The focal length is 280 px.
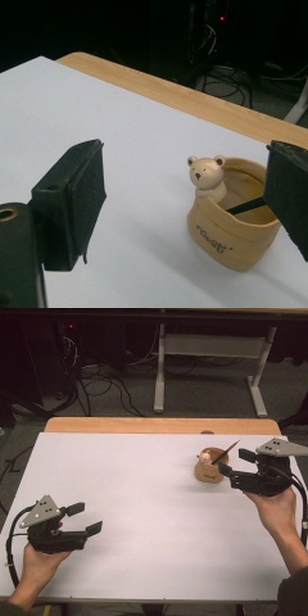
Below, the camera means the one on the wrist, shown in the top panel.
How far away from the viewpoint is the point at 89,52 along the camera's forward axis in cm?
154.5

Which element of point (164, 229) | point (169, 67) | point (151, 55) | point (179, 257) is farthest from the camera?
point (169, 67)

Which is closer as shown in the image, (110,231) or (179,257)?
(179,257)

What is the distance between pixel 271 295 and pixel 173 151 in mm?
204

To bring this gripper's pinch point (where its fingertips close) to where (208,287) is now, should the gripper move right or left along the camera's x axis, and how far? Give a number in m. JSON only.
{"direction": "right", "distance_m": 0.037}

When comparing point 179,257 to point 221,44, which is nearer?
point 179,257

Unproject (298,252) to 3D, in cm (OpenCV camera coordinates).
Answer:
(14.2, 9.7, 26.8)

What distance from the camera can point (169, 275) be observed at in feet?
0.846

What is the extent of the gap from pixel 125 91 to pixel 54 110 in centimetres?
12.5

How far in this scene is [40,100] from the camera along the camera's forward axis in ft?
1.594

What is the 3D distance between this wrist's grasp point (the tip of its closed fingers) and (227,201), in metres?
0.188

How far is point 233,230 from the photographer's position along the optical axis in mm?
216

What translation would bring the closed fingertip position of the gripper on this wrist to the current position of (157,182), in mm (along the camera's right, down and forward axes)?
(-8, 29, 230)

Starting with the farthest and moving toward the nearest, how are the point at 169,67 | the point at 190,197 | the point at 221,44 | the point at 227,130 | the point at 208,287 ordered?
1. the point at 221,44
2. the point at 169,67
3. the point at 227,130
4. the point at 190,197
5. the point at 208,287

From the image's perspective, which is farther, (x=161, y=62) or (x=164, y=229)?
(x=161, y=62)

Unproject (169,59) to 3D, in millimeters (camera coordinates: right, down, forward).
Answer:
(94, -545, 1609)

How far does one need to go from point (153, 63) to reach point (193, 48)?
0.344 m

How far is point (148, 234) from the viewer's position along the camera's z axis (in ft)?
0.952

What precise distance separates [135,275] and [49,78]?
1.387 feet

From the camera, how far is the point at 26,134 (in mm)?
420

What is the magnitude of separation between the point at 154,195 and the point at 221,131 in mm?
153

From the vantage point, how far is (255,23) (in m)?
1.578

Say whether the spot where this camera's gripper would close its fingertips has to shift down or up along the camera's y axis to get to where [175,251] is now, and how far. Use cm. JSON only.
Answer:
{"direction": "down", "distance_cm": 8.9}

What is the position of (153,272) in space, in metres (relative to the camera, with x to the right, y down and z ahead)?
(0.000, 0.111, 0.260)

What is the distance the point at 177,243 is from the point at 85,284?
0.095 m

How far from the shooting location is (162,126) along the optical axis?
424mm

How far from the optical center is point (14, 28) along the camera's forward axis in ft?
3.775
